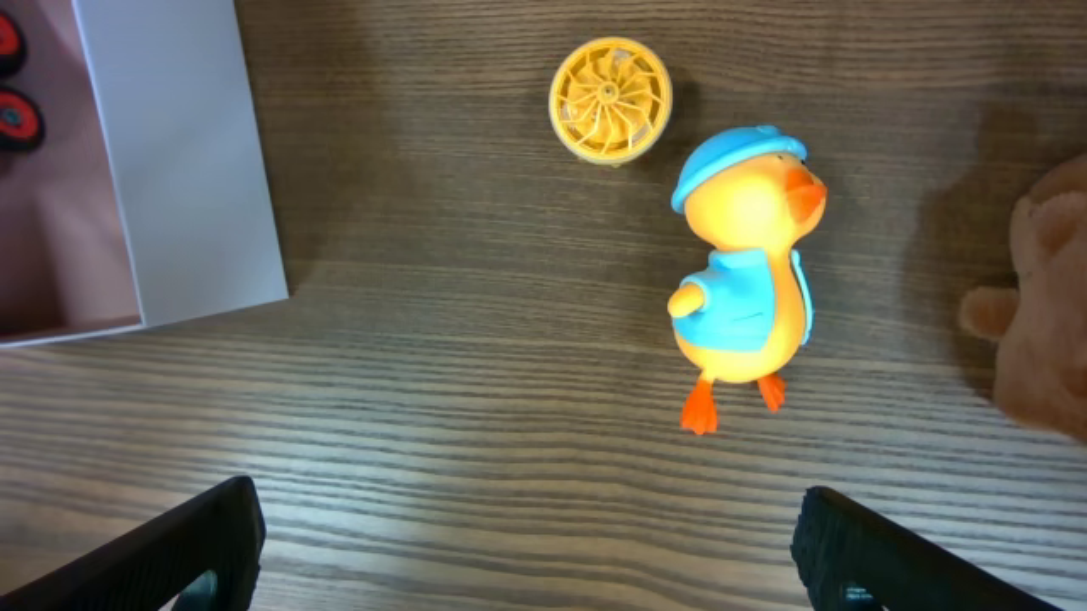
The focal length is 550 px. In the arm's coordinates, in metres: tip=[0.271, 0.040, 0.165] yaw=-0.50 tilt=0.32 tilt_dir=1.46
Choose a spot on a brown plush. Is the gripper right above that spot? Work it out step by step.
Brown plush: pixel (1031, 319)
Spot straight below the gripper: (586, 327)
Gap right in the picture ≈ 0.172 m
Gap up in the picture ≈ 0.014 m
Picture right, in the arm's axes = (cos(yaw), sin(yaw)) = (cos(-0.50), sin(-0.50)) = (0.878, -0.479)
Picture up, in the arm's axes = (-sin(yaw), cos(yaw)) = (0.479, 0.878)
Move = gap right · picture right + gap up · picture up = 0.172 · (0.878, -0.479) + 0.014 · (0.479, 0.878) = (0.158, -0.070) m
Target = tip + move = (0.271, 0.040) + (0.158, -0.070) = (0.429, -0.030) m
Length of the move = √(0.158² + (-0.070)²) = 0.173 m
Lined up (within 0.02 m)? 0.173 ≥ 0.02, so no
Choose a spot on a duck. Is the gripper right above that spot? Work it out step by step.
Duck: pixel (749, 196)
Spot straight below the gripper: (586, 327)
Gap right in the picture ≈ 0.063 m
Gap up in the picture ≈ 0.060 m
Picture right, in the arm's axes = (cos(yaw), sin(yaw)) = (cos(-0.50), sin(-0.50)) = (0.878, -0.479)
Picture up, in the arm's axes = (-sin(yaw), cos(yaw)) = (0.479, 0.878)
Move = gap right · picture right + gap up · picture up = 0.063 · (0.878, -0.479) + 0.060 · (0.479, 0.878) = (0.084, 0.023) m
Target = tip + move = (0.271, 0.040) + (0.084, 0.023) = (0.355, 0.063) m
Length of the move = √(0.084² + 0.023²) = 0.087 m
Lined up (within 0.02 m)? 0.087 ≥ 0.02, so no
